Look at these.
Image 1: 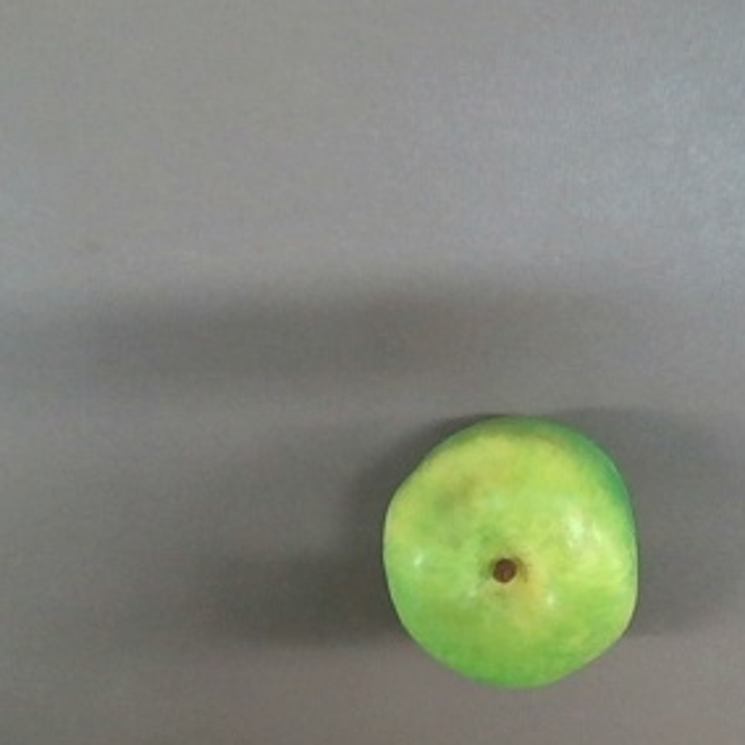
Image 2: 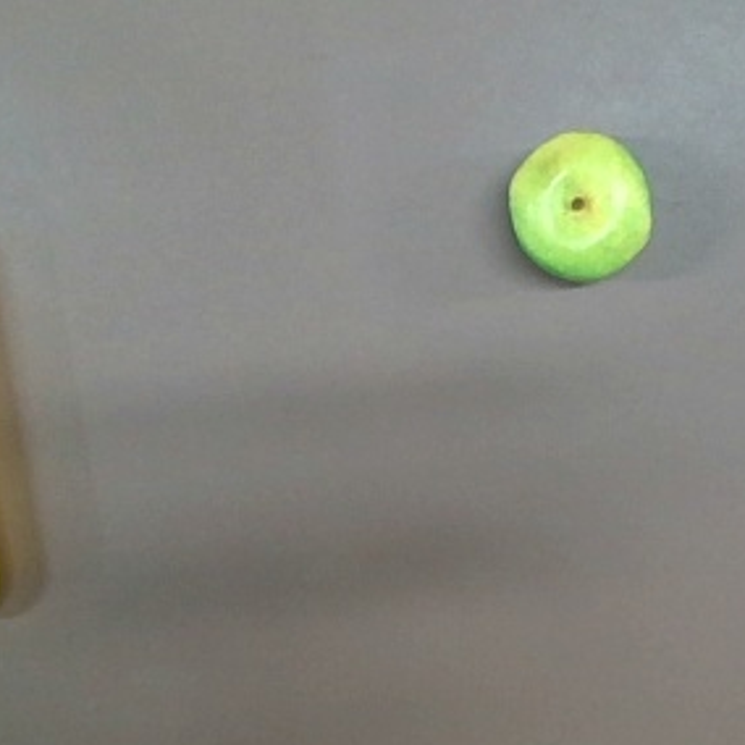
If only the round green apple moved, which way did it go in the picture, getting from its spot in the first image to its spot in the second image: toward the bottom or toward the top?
toward the top
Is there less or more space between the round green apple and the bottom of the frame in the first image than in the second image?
less
